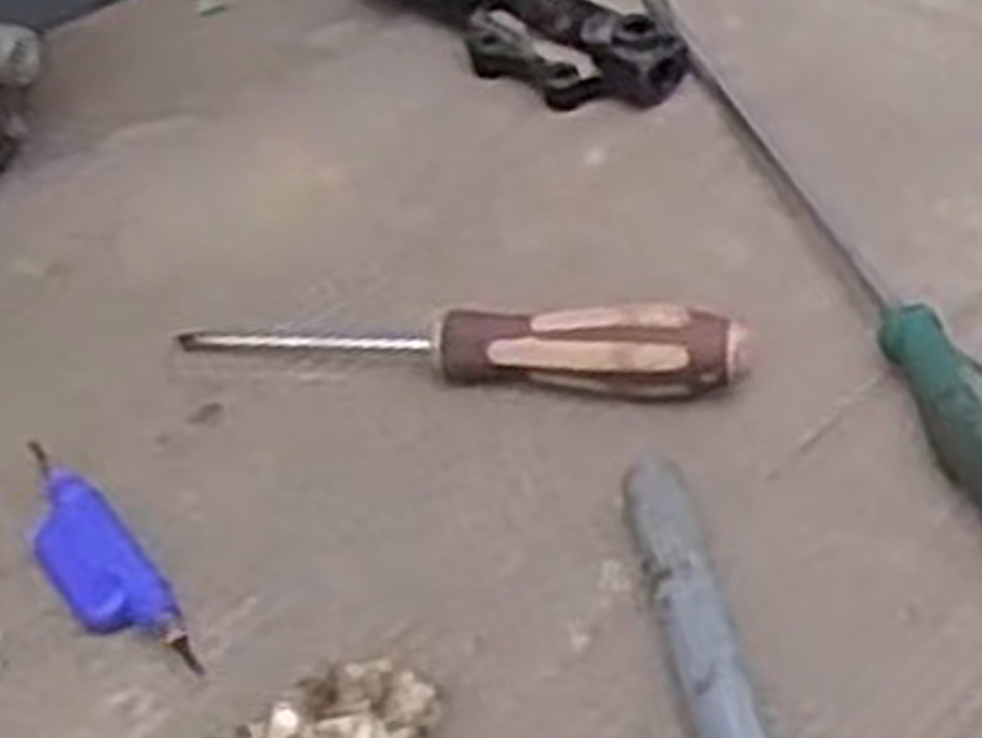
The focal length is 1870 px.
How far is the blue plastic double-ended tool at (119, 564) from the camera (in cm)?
60.1
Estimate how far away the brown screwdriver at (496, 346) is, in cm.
67.8
